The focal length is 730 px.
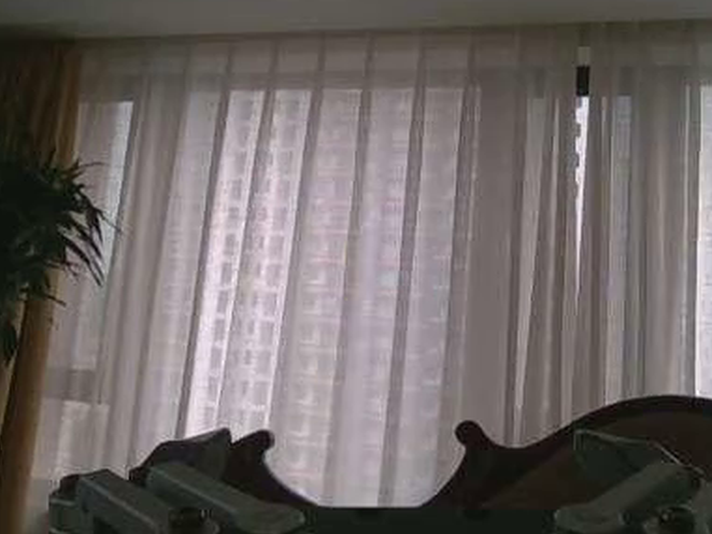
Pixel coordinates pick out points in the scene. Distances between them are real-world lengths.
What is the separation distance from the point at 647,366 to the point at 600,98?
3.064ft

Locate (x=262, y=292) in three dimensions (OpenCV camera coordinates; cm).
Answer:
(-33.4, 9.0, 265.3)

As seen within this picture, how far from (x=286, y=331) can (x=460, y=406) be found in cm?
66.2

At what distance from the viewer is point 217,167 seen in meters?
2.795

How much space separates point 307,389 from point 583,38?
5.164ft

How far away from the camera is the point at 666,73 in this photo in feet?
8.144

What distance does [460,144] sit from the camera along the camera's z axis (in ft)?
8.459

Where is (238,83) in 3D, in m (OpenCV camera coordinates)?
(-0.455, -0.717, 2.858)

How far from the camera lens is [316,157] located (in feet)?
8.879

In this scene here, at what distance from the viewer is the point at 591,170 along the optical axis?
2.476 meters

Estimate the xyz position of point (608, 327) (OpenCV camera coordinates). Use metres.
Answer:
(0.822, 0.197, 2.360)

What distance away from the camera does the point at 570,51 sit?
256.2 centimetres

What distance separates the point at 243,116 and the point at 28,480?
1582 mm

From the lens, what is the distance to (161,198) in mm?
2855

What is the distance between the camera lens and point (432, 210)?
8.401 ft

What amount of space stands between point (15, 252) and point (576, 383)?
1.757 m

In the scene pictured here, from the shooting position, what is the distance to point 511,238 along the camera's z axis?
8.110 feet

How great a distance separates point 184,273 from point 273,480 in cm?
109.2
